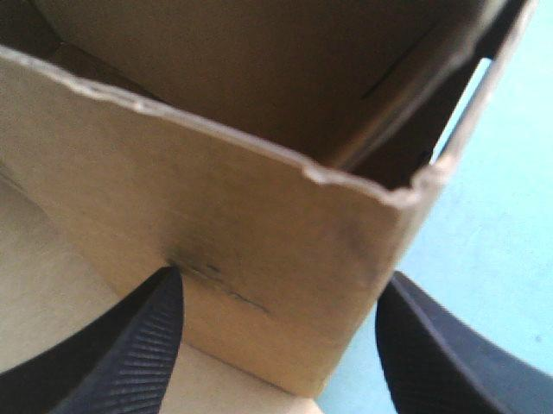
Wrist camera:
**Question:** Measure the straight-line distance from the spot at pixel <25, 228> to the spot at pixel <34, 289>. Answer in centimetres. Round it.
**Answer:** The distance is about 4 centimetres.

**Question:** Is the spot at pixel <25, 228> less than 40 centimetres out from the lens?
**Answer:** yes

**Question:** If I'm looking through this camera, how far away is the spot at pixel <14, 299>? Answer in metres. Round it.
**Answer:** About 0.23 metres from the camera.

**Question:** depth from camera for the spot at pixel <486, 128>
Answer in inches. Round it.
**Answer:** 12 inches from the camera.

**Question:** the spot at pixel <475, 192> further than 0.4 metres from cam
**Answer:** no

